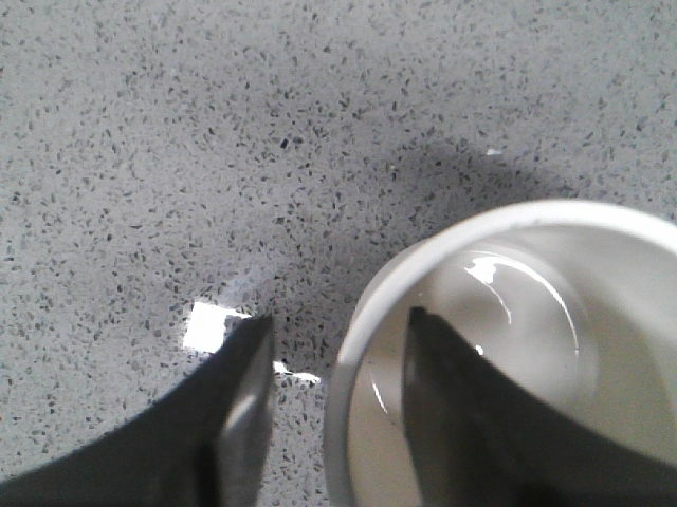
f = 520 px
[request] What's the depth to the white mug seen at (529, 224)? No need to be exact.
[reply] ~4in.
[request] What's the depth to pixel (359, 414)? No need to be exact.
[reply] ~7in.
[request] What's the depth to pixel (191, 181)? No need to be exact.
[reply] ~7in.
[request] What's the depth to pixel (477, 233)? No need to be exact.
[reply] ~4in.
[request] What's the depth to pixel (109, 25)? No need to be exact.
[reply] ~8in.
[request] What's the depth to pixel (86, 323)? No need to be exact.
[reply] ~7in.
